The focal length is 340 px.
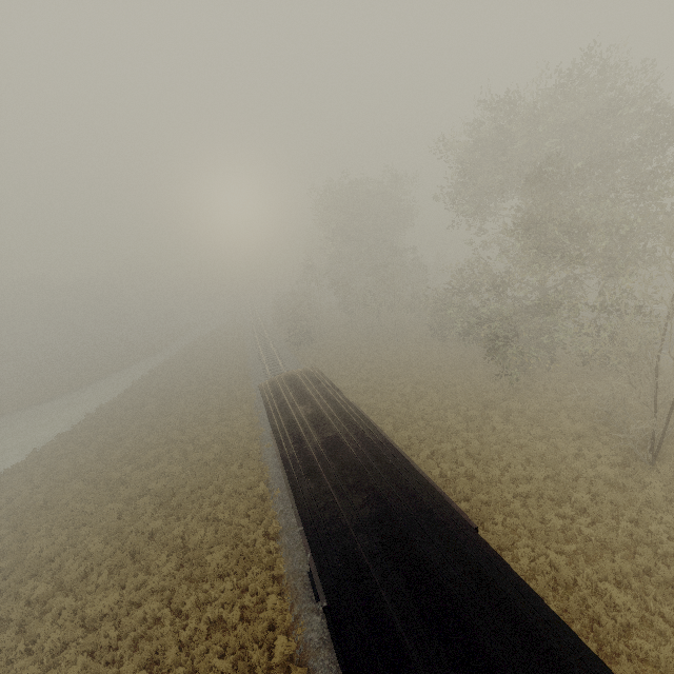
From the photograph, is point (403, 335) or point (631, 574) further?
point (403, 335)

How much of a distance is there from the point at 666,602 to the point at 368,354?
27372 mm

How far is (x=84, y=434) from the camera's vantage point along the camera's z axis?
30031 mm

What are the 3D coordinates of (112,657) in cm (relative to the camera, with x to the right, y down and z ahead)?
(-778, 1110, 1166)

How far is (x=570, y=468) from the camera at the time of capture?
15.6 meters

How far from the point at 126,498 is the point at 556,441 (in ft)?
79.6

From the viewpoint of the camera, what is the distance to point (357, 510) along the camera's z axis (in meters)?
8.34

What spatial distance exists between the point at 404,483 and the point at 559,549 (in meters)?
7.55

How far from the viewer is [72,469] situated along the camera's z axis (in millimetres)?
24562

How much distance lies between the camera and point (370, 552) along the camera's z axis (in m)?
7.20

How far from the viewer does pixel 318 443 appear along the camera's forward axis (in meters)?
11.4

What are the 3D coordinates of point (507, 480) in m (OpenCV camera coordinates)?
(7.55, 6.38, 14.96)

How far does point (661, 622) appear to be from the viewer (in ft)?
30.8

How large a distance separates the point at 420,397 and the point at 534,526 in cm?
1140

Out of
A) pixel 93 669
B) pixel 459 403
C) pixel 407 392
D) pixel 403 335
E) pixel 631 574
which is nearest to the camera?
pixel 631 574

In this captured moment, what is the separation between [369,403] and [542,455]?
1148 cm

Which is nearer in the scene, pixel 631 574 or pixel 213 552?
pixel 631 574

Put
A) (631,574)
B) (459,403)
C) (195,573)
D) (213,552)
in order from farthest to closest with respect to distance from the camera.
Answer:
(459,403)
(213,552)
(195,573)
(631,574)

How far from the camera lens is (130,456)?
24.3 m
